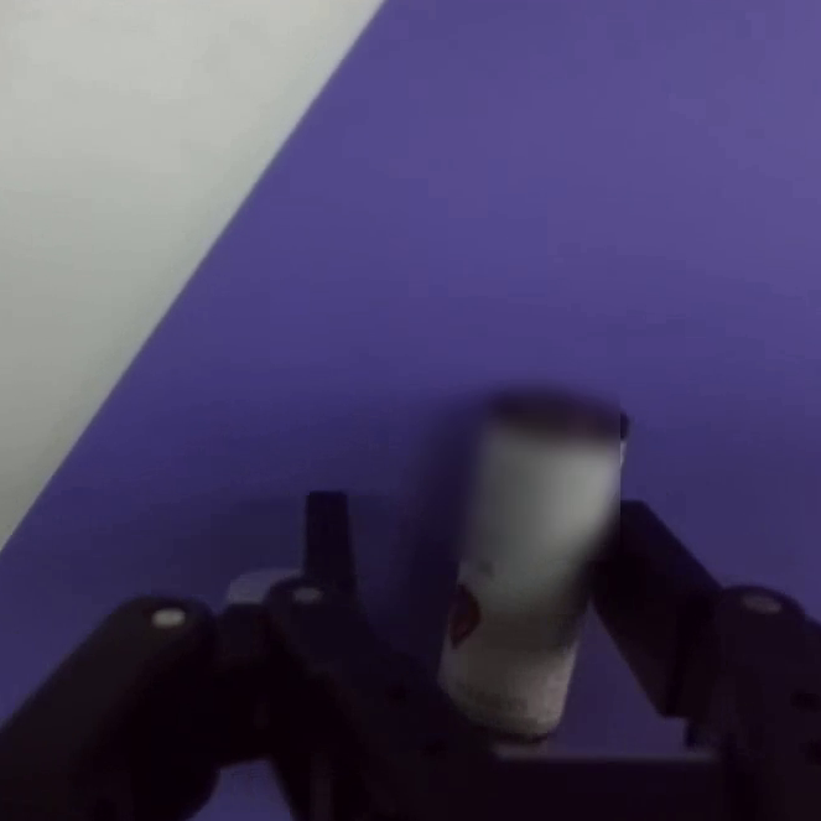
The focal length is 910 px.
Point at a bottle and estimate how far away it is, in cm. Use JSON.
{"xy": [526, 595], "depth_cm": 16.4}
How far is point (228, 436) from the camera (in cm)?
18.4
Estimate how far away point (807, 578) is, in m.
0.180
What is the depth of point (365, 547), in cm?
18.6
